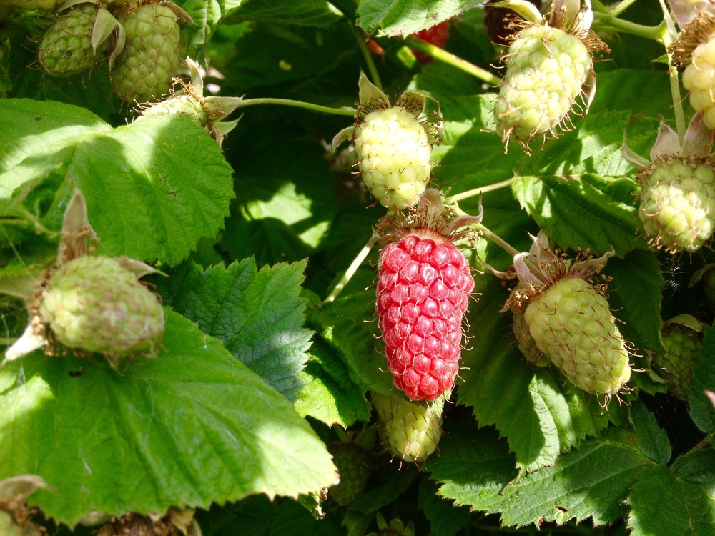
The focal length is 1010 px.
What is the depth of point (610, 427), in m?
0.224
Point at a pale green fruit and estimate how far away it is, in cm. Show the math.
Location: (102, 308)
Edges: (49, 285), (162, 335)
Apparent size = √((162 - 49)² + (335 - 285)²) = 124 px
Actual size ≈ 2.0 cm
Distance from the camera = focal length · actual size / apparent size = 1010 · 2.0 / 124 = 16.3 cm
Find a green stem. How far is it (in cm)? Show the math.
Location: (297, 106)
Edges: (243, 100), (356, 111)
Apparent size = √((356 - 243)² + (111 - 100)²) = 114 px
Actual size ≈ 2.5 cm
Distance from the camera = focal length · actual size / apparent size = 1010 · 2.5 / 114 = 22.1 cm
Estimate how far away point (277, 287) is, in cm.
21.1
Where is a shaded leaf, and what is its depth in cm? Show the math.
Location: (248, 314)
Edges: (181, 266), (307, 357)
Apparent size = √((307 - 181)² + (357 - 266)²) = 155 px
Actual size ≈ 3.2 cm
Distance from the camera = focal length · actual size / apparent size = 1010 · 3.2 / 155 = 20.9 cm
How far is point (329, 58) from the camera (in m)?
0.287
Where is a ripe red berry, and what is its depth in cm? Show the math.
Location: (423, 301)
Edges: (420, 399), (429, 189)
Apparent size = √((429 - 420)² + (399 - 189)²) = 210 px
Actual size ≈ 4.1 cm
Distance from the camera = focal length · actual size / apparent size = 1010 · 4.1 / 210 = 19.7 cm
